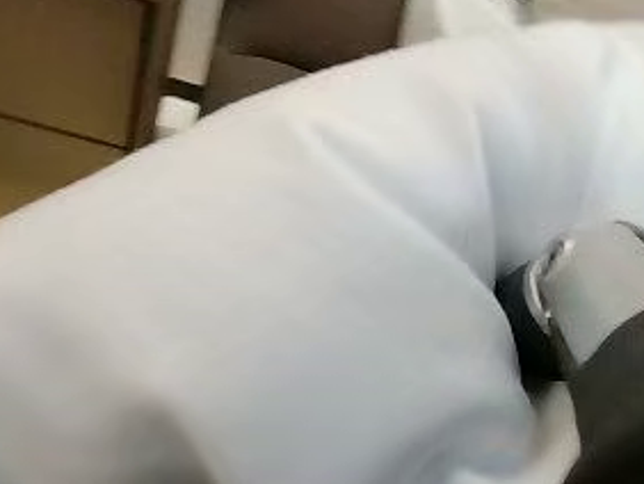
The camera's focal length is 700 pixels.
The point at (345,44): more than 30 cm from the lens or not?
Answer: Yes.
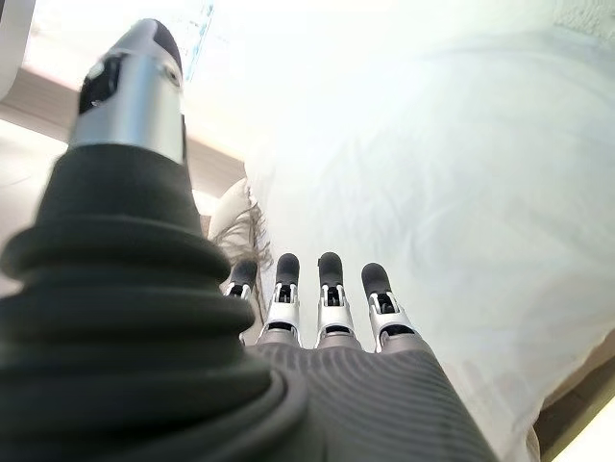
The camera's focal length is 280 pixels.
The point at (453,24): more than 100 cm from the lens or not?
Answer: No.
